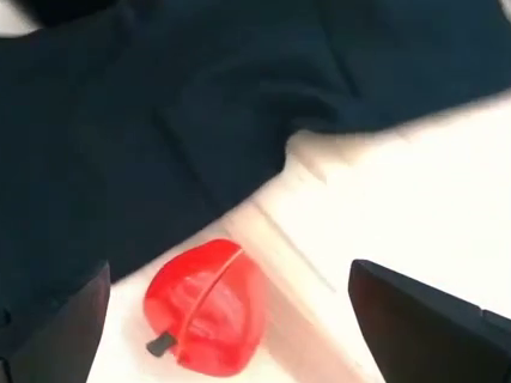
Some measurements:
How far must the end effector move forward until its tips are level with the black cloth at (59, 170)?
12.0 centimetres

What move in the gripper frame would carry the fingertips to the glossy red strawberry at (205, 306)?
left 0.8 centimetres, down 4.2 centimetres, forward 4.4 centimetres

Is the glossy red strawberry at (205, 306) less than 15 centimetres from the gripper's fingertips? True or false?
true

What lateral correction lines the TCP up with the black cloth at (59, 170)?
left 9.2 centimetres

